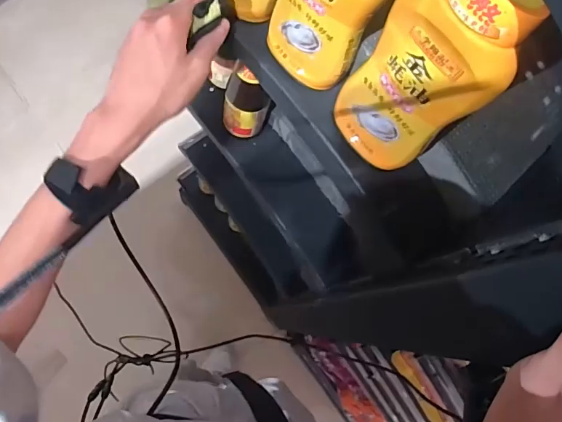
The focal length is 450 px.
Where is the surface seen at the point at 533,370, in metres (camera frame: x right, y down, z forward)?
(0.134, 0.073, 0.192)

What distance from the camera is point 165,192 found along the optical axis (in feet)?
5.34

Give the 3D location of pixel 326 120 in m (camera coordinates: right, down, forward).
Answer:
(0.041, -0.078, 0.384)

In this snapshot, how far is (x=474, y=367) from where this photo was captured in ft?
0.99

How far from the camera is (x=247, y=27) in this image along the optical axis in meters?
0.40

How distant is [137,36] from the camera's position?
0.34m

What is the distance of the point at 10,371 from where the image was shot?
28.6 cm

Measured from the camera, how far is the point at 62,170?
1.037ft

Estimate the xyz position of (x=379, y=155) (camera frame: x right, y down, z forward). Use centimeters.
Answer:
(8.3, -4.6, 36.4)

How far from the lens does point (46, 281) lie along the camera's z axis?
346 mm

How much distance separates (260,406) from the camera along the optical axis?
1.693 feet

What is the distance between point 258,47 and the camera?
391 mm
